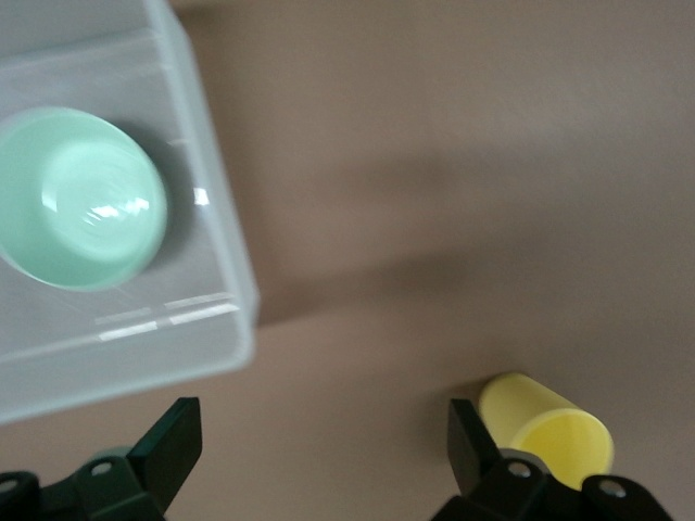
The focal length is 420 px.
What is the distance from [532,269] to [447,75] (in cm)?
17.4

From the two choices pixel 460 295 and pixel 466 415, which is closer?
pixel 466 415

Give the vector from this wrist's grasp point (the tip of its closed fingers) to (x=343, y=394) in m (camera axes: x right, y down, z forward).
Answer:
(0.004, 0.050, 0.202)

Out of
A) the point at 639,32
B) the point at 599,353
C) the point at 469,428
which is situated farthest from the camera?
the point at 599,353

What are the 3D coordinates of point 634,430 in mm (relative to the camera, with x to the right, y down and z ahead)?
(268, 156, 394)

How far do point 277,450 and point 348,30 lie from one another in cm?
35.1

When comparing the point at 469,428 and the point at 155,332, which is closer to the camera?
the point at 469,428

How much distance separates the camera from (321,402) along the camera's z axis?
366 mm

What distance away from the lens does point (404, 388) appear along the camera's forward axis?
36.9 cm

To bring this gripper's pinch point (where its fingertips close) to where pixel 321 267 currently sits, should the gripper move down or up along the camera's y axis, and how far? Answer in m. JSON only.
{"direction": "up", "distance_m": 0.060}

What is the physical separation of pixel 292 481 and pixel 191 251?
8.82 inches

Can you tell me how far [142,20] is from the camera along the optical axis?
0.284 meters

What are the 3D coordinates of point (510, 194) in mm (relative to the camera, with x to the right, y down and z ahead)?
(131, -58, 344)

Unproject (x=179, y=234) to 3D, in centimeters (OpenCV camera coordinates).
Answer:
(-13.6, -2.4, 33.3)

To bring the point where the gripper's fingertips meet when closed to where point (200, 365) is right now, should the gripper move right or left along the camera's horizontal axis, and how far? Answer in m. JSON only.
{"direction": "left", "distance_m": 0.083}

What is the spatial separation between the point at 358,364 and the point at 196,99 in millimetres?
240

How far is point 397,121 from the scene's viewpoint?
32.7cm

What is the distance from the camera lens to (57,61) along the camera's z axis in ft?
0.995

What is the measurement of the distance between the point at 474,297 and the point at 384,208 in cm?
10.8

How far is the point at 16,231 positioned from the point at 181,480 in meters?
0.265

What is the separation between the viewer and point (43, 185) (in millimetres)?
320

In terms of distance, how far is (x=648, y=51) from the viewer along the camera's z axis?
330mm

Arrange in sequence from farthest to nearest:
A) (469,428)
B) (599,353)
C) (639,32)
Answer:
(599,353) > (639,32) > (469,428)

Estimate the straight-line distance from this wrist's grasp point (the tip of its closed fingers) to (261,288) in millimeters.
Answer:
195

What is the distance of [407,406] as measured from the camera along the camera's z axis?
1.222ft

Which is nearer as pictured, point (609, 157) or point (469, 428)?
point (469, 428)

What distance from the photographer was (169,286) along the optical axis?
1.115 ft
